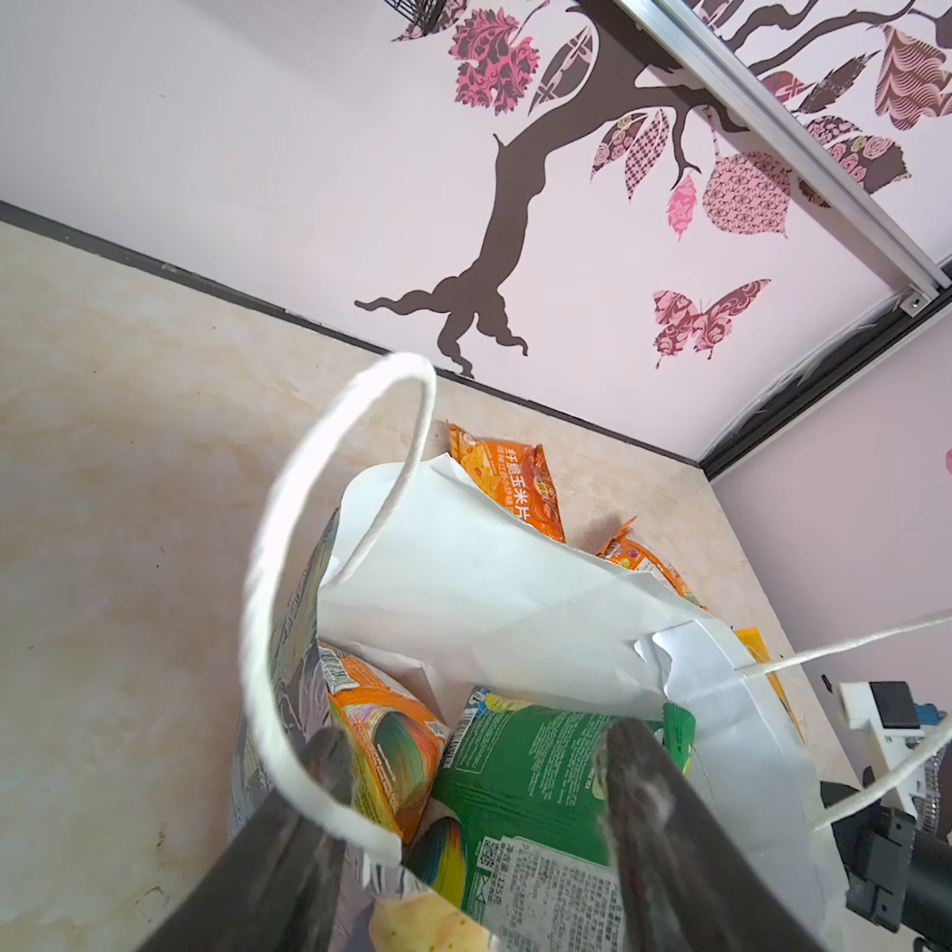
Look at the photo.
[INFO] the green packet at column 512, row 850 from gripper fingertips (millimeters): 198
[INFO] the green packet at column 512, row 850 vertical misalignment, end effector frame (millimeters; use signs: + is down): 179
